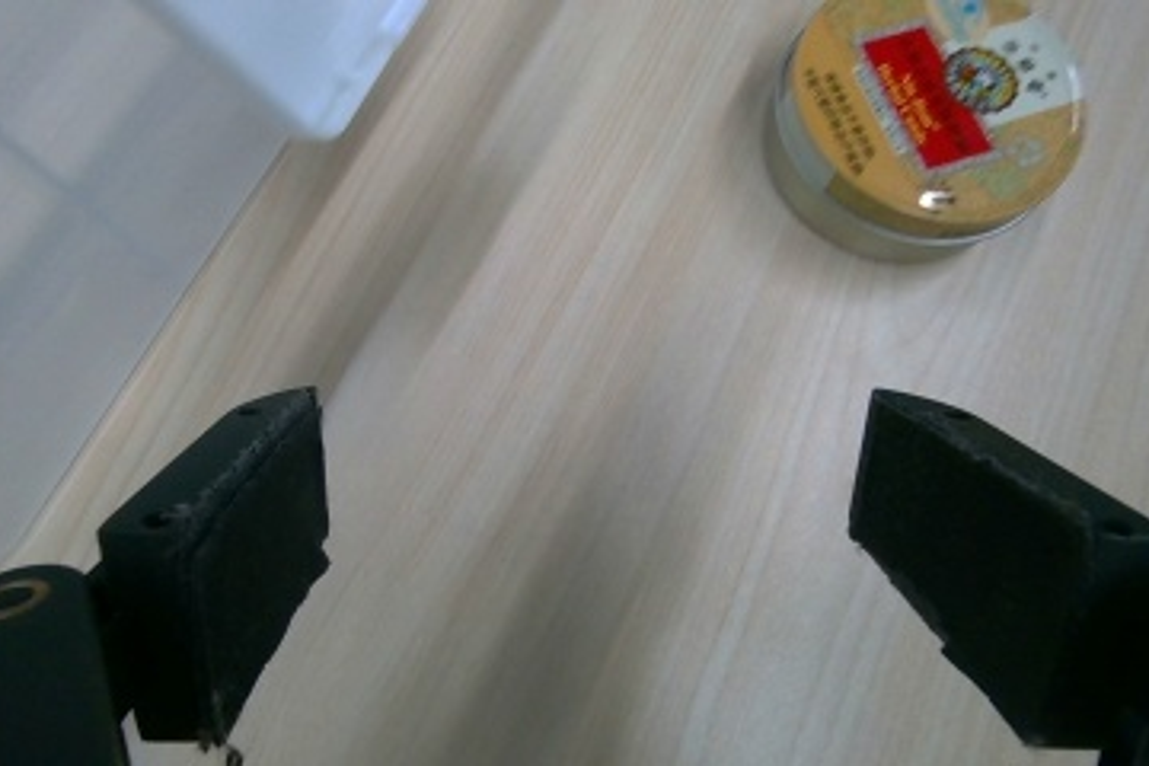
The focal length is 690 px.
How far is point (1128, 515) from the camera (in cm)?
6.5
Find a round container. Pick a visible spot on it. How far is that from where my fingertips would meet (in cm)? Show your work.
Where the fingertips would meet: at (592, 423), depth ≈ 11.2 cm
Round container: at (927, 110), depth ≈ 16.2 cm
Ahead = object depth - fingertip depth = 16.2 - 11.2 = 5.0 cm
Right of the fingertips ≈ 8.4 cm
Down from the fingertips ≈ -7.1 cm
Straight-line distance = √(ahead² + right² + down²) = √(5.0² + 8.4² + (-7.1)²) = 12.1 cm
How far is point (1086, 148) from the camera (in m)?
0.188
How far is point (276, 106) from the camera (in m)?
0.117
